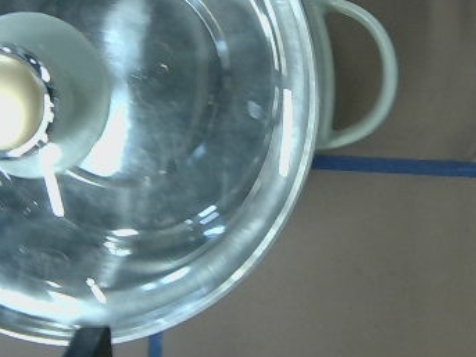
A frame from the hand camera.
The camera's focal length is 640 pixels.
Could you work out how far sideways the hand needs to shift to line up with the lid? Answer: left 8.7 centimeters
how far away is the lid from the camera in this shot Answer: roughly 25.7 centimeters
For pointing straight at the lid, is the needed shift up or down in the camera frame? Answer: up
